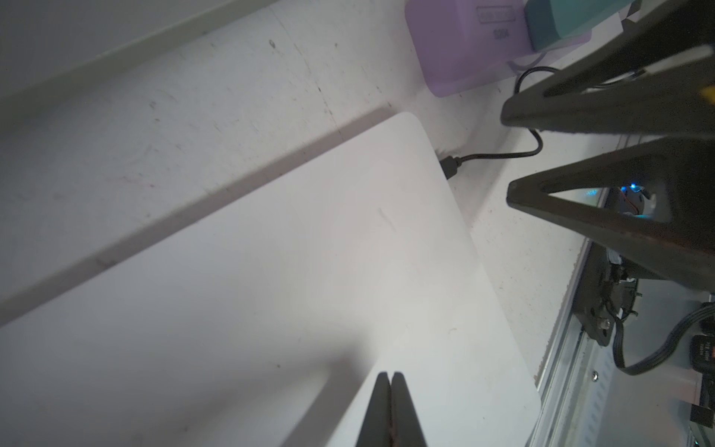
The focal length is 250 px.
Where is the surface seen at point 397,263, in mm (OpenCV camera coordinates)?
(11, 12, 117)

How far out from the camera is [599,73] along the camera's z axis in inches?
3.64

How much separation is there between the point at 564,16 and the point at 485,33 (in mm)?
45

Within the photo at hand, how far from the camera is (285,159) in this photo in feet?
0.334

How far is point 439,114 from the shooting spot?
150 mm

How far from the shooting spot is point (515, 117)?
0.329ft

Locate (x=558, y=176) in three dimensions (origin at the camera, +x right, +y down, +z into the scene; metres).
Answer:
(0.091, -0.028, 0.124)

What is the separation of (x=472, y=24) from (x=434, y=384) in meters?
0.165

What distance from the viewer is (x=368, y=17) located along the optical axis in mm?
125

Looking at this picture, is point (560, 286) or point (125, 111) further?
point (560, 286)

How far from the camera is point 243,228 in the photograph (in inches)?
3.30

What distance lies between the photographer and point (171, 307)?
73 mm

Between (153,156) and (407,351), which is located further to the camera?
(407,351)

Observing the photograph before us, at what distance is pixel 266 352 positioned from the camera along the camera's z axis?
87mm

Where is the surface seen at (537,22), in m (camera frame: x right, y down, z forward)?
(0.090, -0.111, 0.139)

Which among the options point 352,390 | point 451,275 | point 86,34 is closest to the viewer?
point 86,34

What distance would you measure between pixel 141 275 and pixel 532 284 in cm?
23.2

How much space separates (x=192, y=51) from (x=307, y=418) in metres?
0.127

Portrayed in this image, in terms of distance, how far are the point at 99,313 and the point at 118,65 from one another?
0.213 feet

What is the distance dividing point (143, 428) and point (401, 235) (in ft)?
0.343

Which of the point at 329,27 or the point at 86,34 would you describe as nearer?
the point at 86,34

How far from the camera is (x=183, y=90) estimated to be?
0.083 m

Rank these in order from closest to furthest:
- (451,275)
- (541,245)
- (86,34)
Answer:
(86,34) < (451,275) < (541,245)
